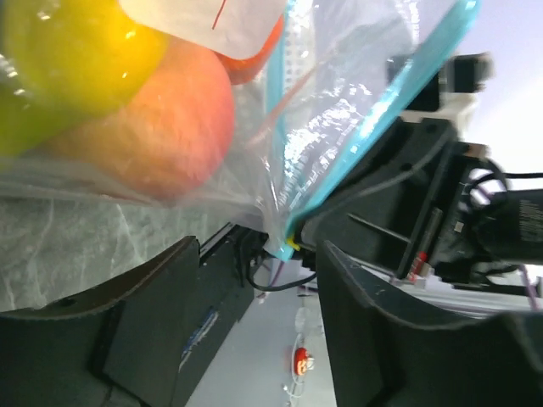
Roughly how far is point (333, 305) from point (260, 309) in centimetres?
46.2

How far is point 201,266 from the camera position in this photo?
34.9 cm

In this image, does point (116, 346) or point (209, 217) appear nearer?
point (116, 346)

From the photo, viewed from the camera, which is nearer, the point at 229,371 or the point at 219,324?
the point at 219,324

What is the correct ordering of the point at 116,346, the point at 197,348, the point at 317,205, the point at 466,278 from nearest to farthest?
the point at 116,346
the point at 317,205
the point at 466,278
the point at 197,348

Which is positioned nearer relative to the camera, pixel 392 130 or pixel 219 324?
pixel 392 130

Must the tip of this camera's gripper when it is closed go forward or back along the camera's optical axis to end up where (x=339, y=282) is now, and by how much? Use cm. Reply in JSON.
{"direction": "back", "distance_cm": 5.2}

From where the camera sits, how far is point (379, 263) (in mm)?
200

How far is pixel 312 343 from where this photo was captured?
0.87m

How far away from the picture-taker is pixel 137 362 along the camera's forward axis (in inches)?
3.19

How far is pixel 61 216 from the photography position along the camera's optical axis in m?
0.19

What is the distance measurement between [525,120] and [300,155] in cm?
66.6

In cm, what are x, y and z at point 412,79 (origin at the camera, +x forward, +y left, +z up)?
(13.6, -5.9, 5.2)

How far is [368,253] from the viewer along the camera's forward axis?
0.20m

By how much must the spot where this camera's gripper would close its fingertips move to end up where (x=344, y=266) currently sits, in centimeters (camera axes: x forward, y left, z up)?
(-4.2, -3.0, -0.2)

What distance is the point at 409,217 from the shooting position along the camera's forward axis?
0.657 ft

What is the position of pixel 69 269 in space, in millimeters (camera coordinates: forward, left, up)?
(194, 119, -38)

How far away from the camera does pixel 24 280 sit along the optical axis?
169 millimetres

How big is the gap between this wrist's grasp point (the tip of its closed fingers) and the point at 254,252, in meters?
0.33

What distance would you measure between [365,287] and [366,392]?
0.088 feet

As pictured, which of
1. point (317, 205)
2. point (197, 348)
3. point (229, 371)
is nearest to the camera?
point (317, 205)

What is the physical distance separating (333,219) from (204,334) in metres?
0.24

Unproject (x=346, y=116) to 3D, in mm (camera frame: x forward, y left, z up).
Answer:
(141, -32, 38)

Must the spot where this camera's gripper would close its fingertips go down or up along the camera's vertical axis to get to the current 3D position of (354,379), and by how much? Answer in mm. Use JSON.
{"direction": "down", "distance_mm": 25}

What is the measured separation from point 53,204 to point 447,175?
23.5 centimetres

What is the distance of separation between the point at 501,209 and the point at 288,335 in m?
0.60

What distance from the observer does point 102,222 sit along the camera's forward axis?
218 mm
